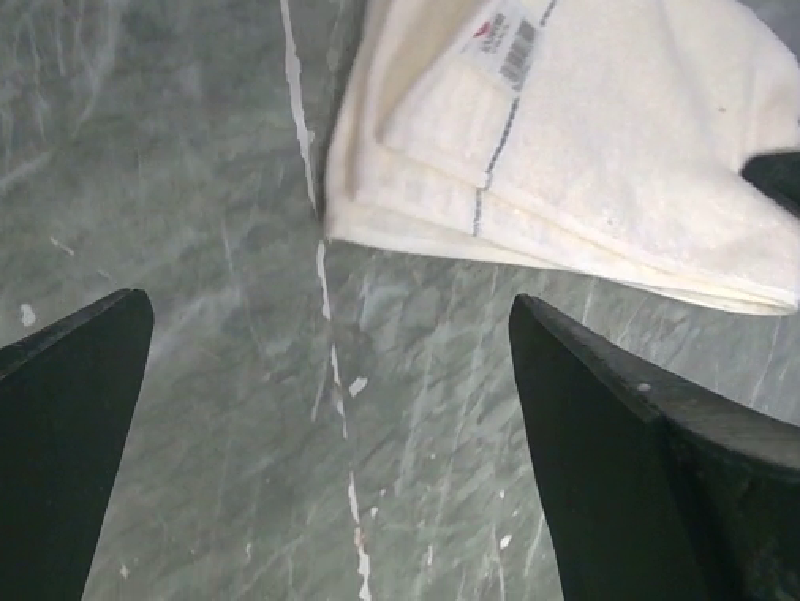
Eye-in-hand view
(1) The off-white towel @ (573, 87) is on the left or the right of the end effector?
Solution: right
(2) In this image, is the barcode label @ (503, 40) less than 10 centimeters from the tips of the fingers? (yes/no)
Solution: No
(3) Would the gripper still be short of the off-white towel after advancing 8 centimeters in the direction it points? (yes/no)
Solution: Yes
